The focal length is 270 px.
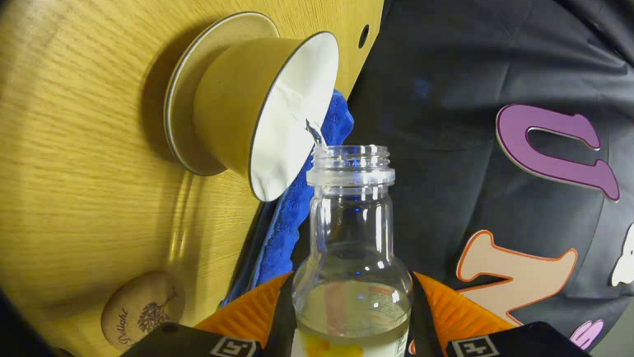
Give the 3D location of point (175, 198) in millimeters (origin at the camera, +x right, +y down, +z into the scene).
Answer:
(-106, 18, 175)

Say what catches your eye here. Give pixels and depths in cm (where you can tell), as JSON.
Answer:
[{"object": "teacup", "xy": [256, 103], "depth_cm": 9.9}, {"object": "water bottle", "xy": [350, 284]}, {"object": "coaster", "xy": [143, 319]}]

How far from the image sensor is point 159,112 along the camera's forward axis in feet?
0.417

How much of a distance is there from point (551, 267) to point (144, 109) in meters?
0.821

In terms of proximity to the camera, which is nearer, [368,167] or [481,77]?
[368,167]

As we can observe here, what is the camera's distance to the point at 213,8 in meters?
0.117

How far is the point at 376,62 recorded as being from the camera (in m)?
0.567

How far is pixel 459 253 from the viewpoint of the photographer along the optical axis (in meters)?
0.545

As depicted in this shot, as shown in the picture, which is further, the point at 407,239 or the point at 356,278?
the point at 407,239

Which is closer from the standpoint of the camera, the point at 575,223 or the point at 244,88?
the point at 244,88

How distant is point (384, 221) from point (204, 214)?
17.4cm

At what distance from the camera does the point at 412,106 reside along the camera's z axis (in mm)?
551

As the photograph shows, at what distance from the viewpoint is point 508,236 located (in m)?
0.495

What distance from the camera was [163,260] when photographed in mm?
178

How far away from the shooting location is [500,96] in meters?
0.452

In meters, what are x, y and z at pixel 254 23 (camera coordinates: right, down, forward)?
(-0.041, -0.100, 0.125)

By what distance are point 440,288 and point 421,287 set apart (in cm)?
1.0

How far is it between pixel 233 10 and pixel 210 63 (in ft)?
0.188
